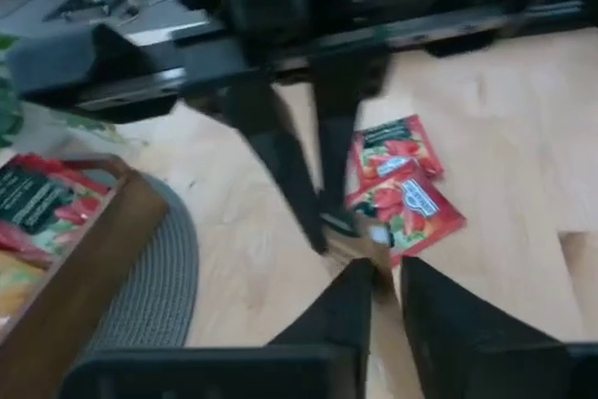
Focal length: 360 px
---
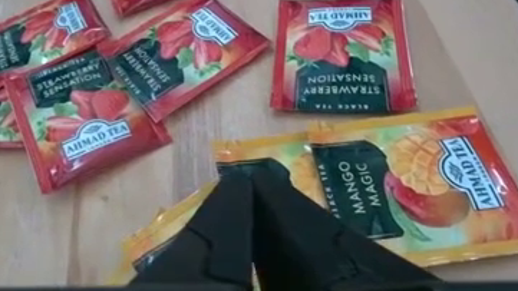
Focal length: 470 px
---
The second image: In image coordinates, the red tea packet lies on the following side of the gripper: right.
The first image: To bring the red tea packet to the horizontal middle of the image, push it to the left.
